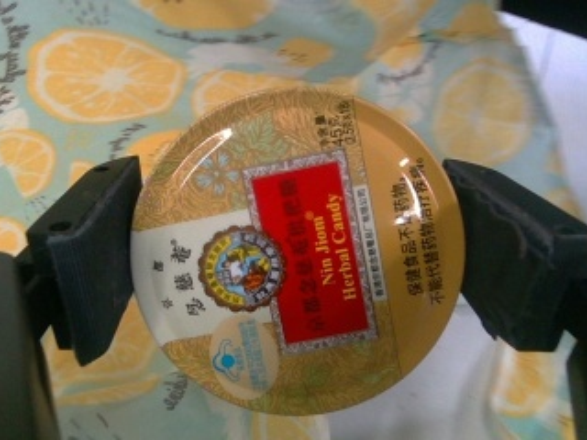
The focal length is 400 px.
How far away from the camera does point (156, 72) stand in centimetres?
21.9

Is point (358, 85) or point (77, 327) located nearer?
point (77, 327)

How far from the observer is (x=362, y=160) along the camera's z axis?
0.093 m

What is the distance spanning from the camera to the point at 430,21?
8.69 inches

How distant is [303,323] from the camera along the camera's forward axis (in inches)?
3.68

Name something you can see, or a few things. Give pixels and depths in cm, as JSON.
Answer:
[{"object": "round gold candy tin", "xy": [298, 266], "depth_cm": 9.3}]

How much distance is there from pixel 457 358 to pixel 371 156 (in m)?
0.147

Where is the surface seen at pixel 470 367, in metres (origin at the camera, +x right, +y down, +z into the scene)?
(0.085, 0.071, 0.198)

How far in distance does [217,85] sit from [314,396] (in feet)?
0.590

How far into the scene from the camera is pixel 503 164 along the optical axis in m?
0.208

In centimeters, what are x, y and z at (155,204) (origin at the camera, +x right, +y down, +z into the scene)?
(-3.2, -0.4, 9.1)

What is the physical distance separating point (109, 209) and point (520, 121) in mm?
199

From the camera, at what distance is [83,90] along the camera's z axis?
8.33 inches

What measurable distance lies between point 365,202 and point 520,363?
162 millimetres

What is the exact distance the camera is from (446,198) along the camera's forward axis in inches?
3.74

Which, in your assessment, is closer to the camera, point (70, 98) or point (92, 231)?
point (92, 231)

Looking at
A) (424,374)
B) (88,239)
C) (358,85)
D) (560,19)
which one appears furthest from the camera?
(560,19)

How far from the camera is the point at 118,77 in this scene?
21.5 cm
